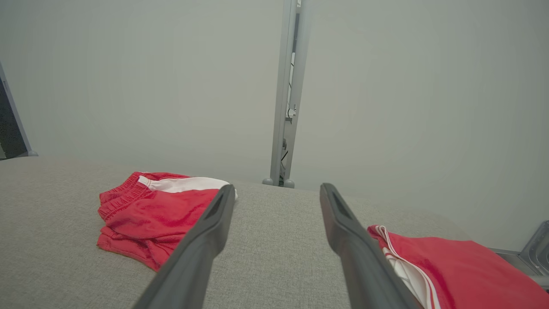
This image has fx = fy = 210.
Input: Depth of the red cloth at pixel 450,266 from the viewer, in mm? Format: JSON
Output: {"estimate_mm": 243}
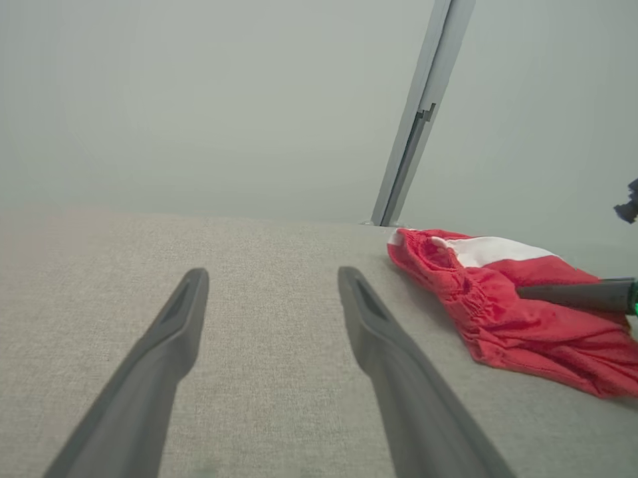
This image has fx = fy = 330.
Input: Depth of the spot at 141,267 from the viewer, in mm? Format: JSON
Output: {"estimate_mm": 271}
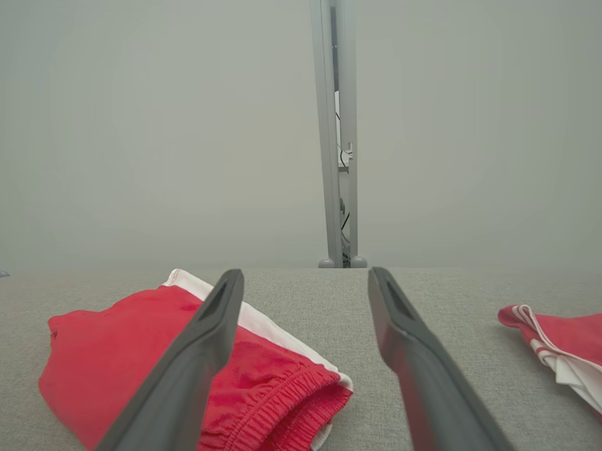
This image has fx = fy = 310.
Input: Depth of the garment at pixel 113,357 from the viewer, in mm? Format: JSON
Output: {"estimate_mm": 240}
